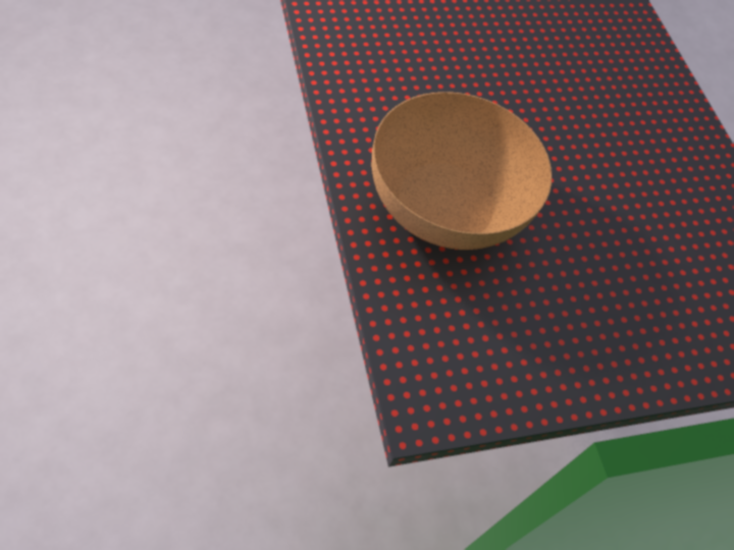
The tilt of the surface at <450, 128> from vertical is 33°.
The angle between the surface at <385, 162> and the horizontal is 52°.
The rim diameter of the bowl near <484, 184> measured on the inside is 246 mm.
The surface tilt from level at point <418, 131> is 56°.
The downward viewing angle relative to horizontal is 57°.
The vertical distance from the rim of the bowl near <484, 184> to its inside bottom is 95 mm.
